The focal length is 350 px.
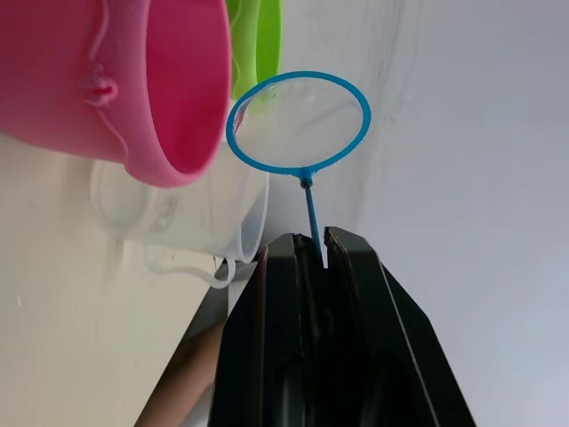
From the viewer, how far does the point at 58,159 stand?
0.205 metres

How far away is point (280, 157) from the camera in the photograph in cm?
16.9

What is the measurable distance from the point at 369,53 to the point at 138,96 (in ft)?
2.160

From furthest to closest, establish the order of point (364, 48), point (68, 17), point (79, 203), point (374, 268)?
point (364, 48) → point (79, 203) → point (68, 17) → point (374, 268)

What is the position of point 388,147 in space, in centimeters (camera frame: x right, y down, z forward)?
(22.8, -13.9, 76.1)

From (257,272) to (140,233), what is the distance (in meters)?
0.233

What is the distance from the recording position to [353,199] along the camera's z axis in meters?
0.843

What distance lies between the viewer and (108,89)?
0.386 feet

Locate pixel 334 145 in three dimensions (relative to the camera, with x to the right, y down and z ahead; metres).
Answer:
(0.024, -0.032, 0.170)

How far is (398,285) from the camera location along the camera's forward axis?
6.7 centimetres

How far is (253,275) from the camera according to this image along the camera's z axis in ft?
0.231

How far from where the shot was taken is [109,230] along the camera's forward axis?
0.261 metres

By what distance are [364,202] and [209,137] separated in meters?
0.681

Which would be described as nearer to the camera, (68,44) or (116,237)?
(68,44)

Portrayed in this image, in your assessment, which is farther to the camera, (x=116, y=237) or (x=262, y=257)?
(x=116, y=237)

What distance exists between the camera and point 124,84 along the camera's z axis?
117 millimetres

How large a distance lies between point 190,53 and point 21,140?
0.322 ft

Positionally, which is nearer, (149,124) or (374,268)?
(374,268)

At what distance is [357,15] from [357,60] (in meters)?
0.079

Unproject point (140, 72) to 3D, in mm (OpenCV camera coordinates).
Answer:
(-48, -47, 116)

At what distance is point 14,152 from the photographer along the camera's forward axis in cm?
17.1

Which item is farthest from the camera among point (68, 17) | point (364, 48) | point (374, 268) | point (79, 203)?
point (364, 48)
